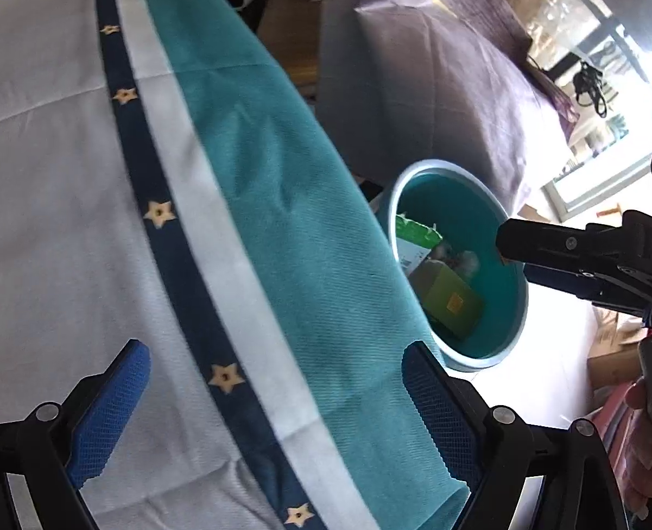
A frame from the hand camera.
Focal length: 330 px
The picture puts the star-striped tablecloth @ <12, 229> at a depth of 5 in.
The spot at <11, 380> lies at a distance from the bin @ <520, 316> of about 18 in.
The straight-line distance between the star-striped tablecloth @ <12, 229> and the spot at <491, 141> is 19 in.
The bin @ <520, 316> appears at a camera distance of 14 in.
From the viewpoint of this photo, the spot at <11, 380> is 4 in away.
